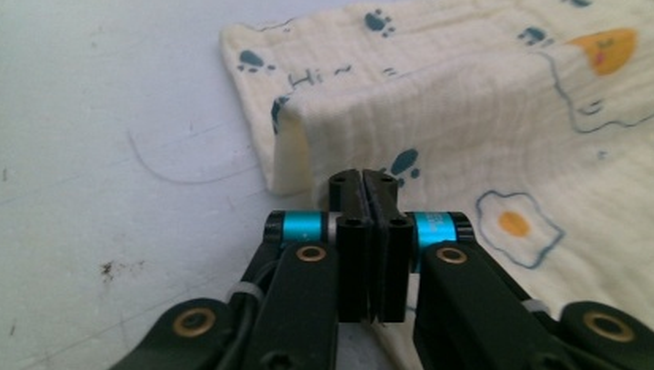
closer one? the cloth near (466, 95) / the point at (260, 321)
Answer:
point at (260, 321)
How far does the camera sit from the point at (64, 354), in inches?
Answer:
3.7
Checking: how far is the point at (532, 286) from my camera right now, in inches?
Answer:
3.8
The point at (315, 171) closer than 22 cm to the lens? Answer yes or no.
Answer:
Yes.
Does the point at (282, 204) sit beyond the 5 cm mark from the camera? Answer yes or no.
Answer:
Yes.
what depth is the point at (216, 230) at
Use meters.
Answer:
0.115
